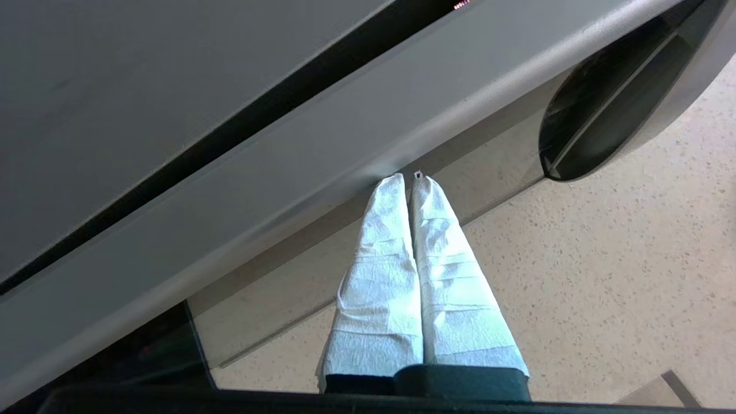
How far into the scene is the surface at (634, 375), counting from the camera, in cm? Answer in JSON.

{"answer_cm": 32.2}

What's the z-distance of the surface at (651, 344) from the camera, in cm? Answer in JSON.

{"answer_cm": 32.4}

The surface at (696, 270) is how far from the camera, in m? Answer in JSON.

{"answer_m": 0.328}

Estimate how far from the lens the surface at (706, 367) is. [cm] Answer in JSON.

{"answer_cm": 31.3}

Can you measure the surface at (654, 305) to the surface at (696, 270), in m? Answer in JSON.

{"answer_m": 0.048}

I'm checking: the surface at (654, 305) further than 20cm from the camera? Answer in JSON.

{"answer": true}

